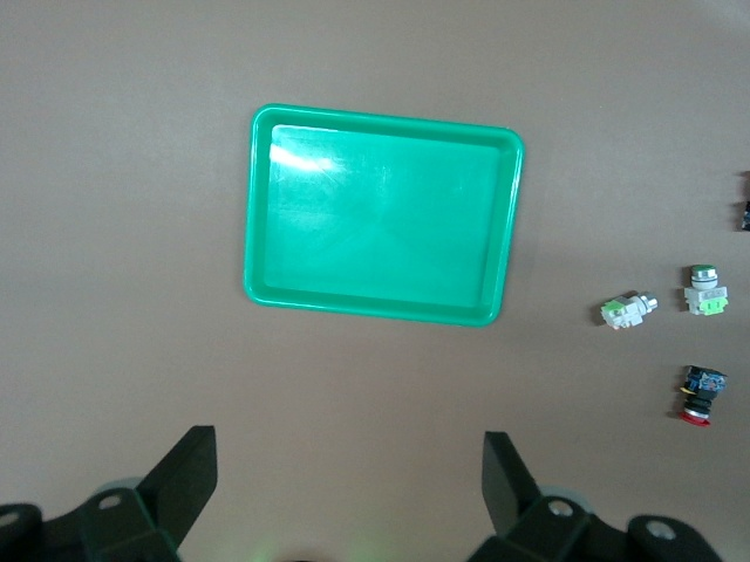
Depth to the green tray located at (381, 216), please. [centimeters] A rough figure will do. 60 cm
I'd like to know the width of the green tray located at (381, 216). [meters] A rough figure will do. 0.34 m
